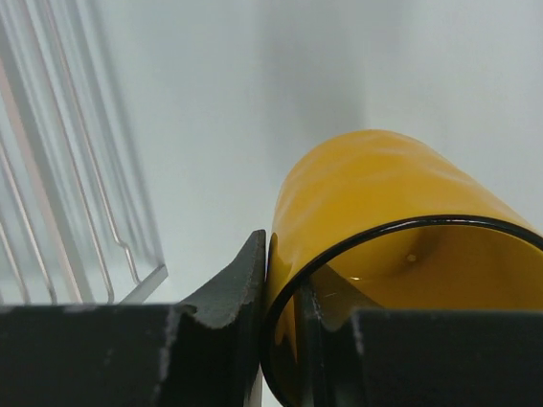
Prompt: Need depth of the yellow cup located at (x=404, y=214) from the camera.
Response: 8.8 centimetres

Prompt: From the camera's point of view, is the surface at (x=231, y=307) or the surface at (x=104, y=114) farther away?
Response: the surface at (x=104, y=114)

Prompt: How far does the camera sit from the surface at (x=200, y=49)?
Response: 25.7 centimetres

